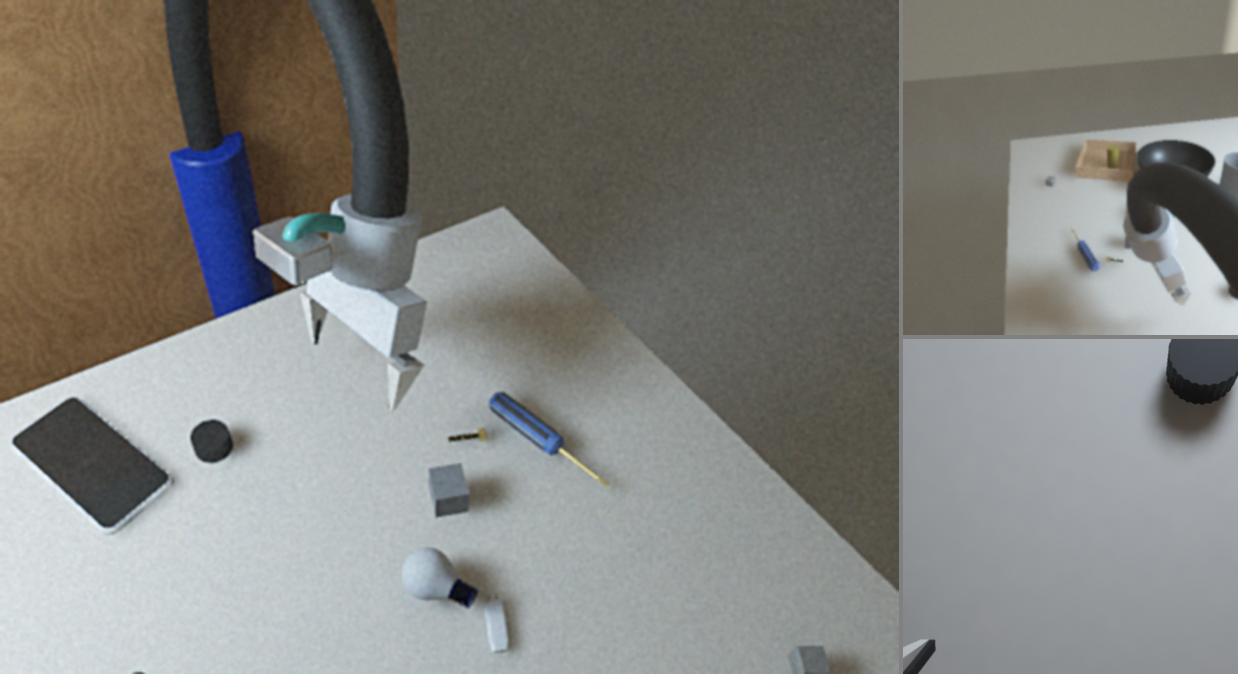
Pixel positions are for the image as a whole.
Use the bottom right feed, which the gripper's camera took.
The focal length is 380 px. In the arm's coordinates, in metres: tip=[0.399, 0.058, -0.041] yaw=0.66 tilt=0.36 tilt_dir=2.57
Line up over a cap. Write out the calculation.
Cap: pixel (1204, 368)
Going straight down, the gripper lands at: (1108, 627)
Gap right in the image: about 0.040 m
Gap up in the image: about 0.112 m
Image right, in the arm's axes = (cos(yaw), sin(yaw)) = (cos(0.66), sin(0.66)) = (0.790, 0.613)
Image up, in the arm's axes = (-sin(yaw), cos(yaw)) = (-0.613, 0.790)
Move = gap right * image right + gap up * image up = 0.040 * (0.790, 0.613) + 0.112 * (-0.613, 0.790) = (-0.037, 0.113) m
Goal = tip + move = (0.399, 0.058) + (-0.037, 0.113) = (0.362, 0.171) m
Length of the move = sqrt((-0.037)^2 + 0.113^2) = 0.119 m
Lined up before the move (within 0.02 m)? 0.119 >= 0.02, so no
